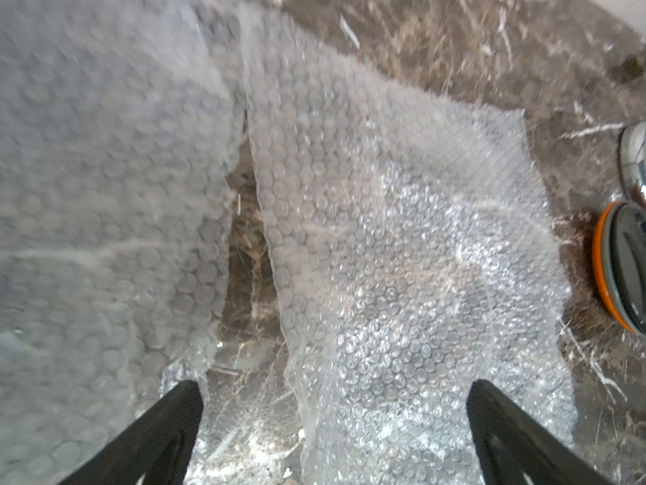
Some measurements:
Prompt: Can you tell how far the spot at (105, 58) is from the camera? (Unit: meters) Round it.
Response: 0.15 m

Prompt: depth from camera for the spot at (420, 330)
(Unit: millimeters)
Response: 217 mm

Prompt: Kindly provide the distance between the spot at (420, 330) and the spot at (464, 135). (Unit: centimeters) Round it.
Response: 18 cm

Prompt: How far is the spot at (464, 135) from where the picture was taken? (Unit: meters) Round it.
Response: 0.26 m

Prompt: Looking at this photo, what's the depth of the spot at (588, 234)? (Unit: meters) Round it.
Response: 0.32 m

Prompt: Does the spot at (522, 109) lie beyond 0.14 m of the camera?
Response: yes

